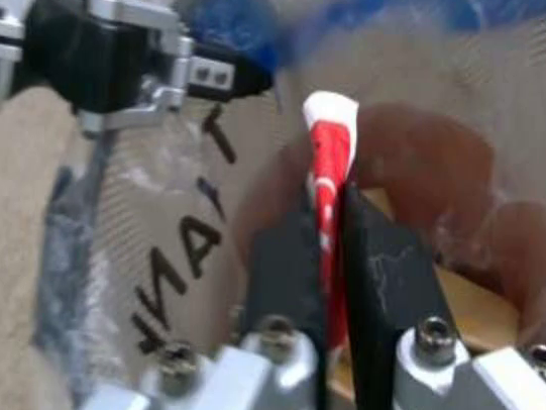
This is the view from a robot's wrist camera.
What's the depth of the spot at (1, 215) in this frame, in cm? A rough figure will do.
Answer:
Roughly 75 centimeters
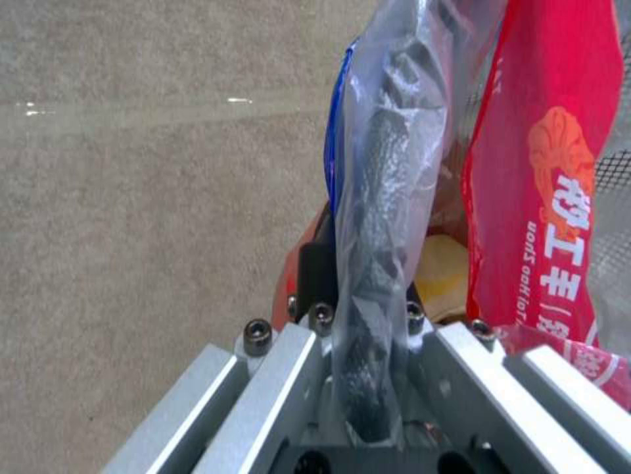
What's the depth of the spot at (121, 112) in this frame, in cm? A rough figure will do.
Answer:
Roughly 47 centimeters
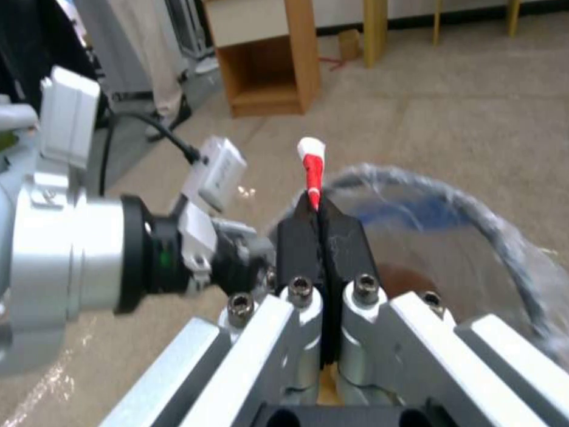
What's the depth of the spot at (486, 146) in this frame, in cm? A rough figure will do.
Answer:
Roughly 94 centimeters
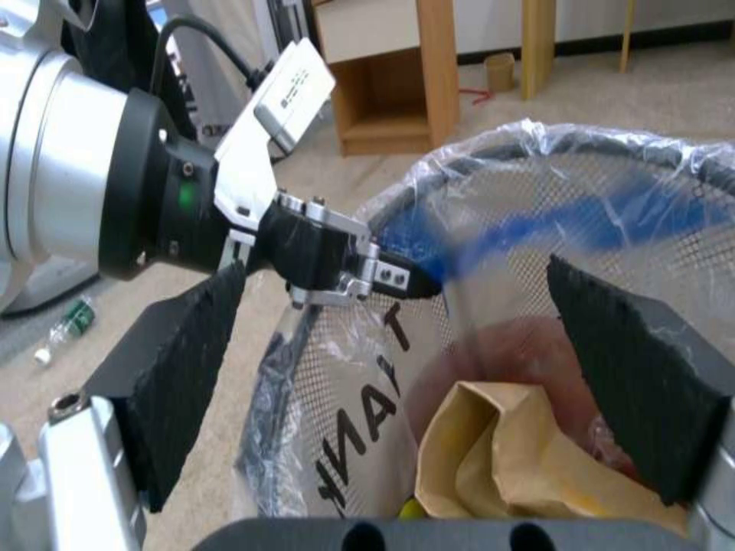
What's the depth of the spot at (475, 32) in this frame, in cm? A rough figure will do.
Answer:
Roughly 184 centimeters
